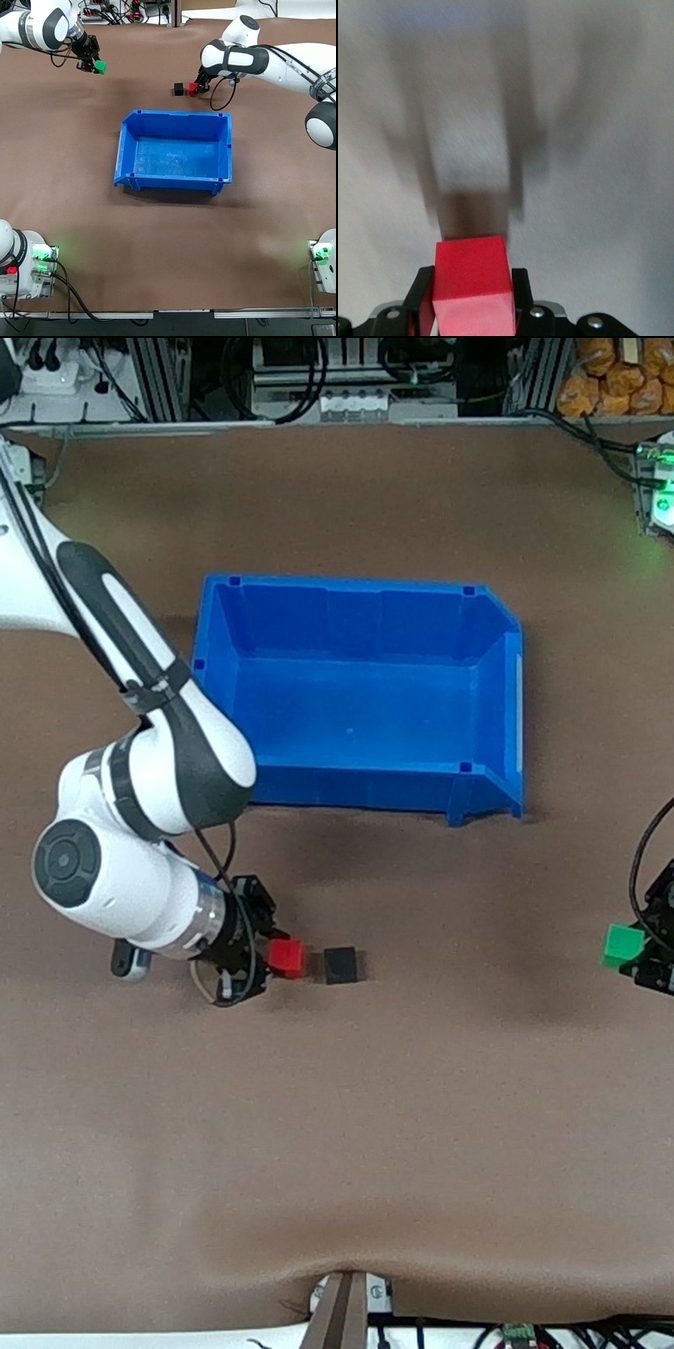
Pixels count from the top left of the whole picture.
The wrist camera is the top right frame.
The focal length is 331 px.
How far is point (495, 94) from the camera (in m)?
0.153
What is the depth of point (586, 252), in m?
0.206
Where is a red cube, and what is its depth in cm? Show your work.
Position in the image: (471, 290)
Opposite edges: (432, 294), (512, 286)
Size in the image = √((512 - 432)² + (294 - 286)²) = 80 px
Physical size ≈ 3.4 cm
Distance from the camera = focal length · physical size / size in the image = 331 · 3.4 / 80 = 14.1 cm
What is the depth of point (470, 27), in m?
0.138
